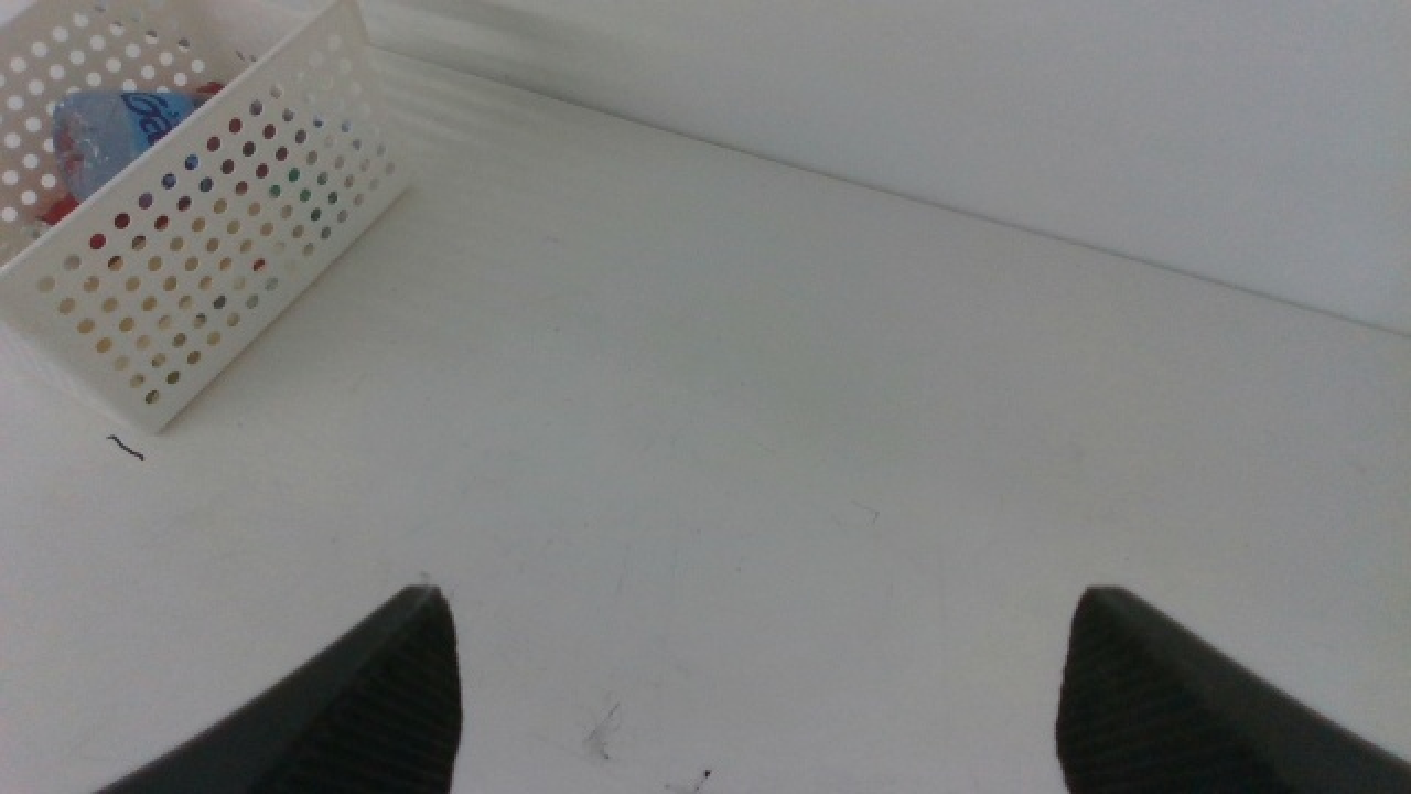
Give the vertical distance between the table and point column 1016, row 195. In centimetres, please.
1.8
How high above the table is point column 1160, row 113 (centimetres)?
10.2
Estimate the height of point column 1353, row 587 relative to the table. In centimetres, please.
0.0
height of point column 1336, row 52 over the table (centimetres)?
15.8
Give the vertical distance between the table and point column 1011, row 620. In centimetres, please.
0.0
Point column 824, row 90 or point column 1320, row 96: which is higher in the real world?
point column 1320, row 96
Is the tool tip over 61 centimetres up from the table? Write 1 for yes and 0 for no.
0
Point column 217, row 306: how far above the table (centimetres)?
4.1
